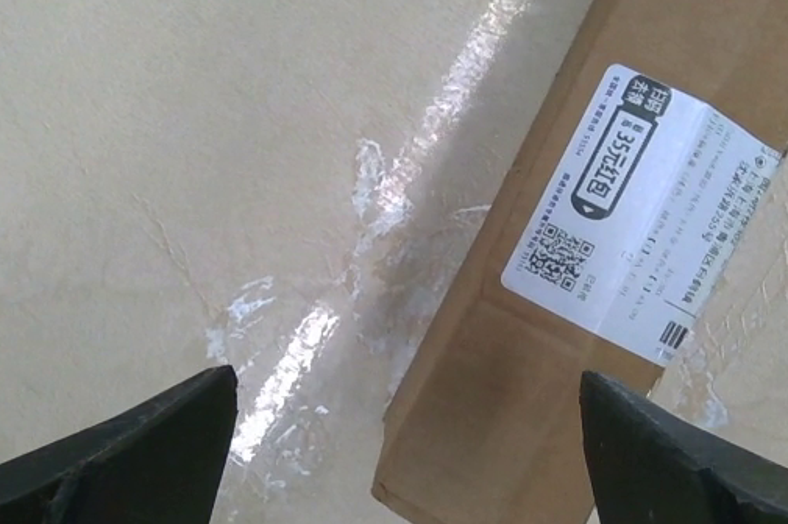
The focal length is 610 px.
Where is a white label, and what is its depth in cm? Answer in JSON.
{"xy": [659, 183], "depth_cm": 18.1}
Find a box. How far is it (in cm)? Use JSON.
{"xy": [726, 16], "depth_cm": 17.7}
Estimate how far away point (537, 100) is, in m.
0.26
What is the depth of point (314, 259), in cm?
26.5
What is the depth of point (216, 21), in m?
0.25
